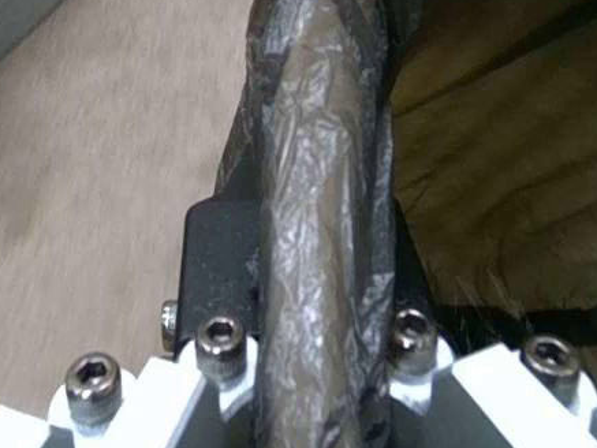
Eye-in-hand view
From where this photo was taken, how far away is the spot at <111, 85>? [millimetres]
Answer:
765 millimetres.
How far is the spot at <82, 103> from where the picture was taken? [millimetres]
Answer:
750 millimetres.
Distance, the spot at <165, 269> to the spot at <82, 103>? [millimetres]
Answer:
230 millimetres.
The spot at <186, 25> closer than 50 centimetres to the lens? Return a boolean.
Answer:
False
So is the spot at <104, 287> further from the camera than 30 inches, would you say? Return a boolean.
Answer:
False
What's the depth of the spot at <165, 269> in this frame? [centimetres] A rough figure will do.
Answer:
62 centimetres.
